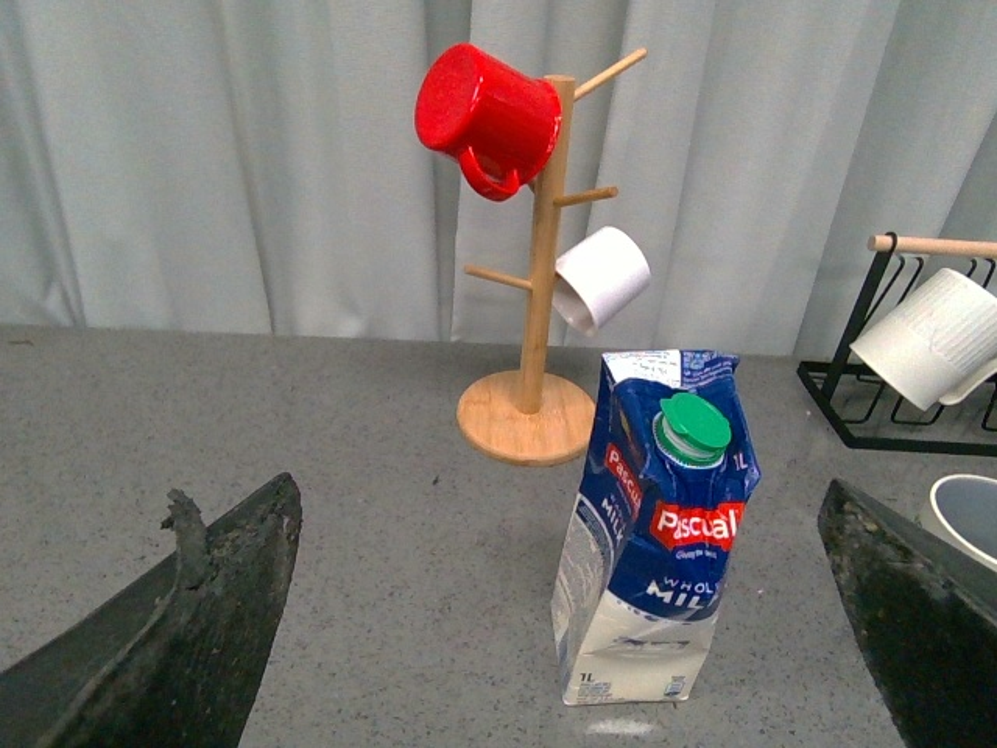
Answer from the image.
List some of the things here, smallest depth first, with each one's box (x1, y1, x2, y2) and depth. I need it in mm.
blue and white milk carton: [551, 351, 760, 704]; 263 mm
red mug: [414, 42, 562, 201]; 379 mm
white mug: [918, 474, 997, 572]; 408 mm
white mug: [553, 226, 650, 337]; 498 mm
white mug: [851, 268, 997, 410]; 503 mm
wooden mug tree: [456, 48, 646, 466]; 571 mm
black dish rack: [798, 232, 997, 457]; 628 mm

